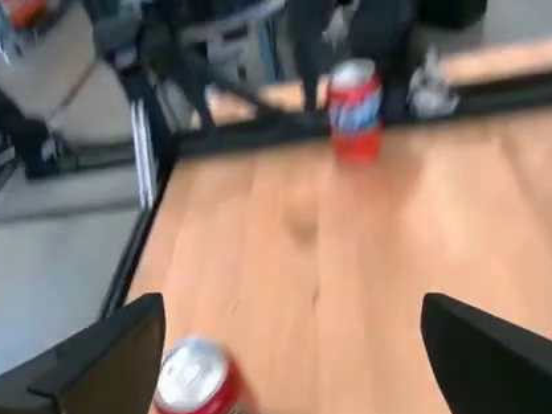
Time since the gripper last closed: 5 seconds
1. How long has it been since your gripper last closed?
It has been 5 seconds since the gripper last closed.
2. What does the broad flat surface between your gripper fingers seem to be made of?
It seems to be made of light-coloured wood.
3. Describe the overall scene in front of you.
You are looking at a light wooden surface with a red and silver can near the bottom left and another red can, with some blue on it, at the far edge. Dark bars run along the far and left edges, with blurry clutter beyond and a grey floor to the left. Two dark gripper fingers reach in from the lower corners.
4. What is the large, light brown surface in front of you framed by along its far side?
A black bar or rail
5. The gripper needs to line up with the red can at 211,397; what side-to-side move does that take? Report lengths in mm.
42 mm to the left.
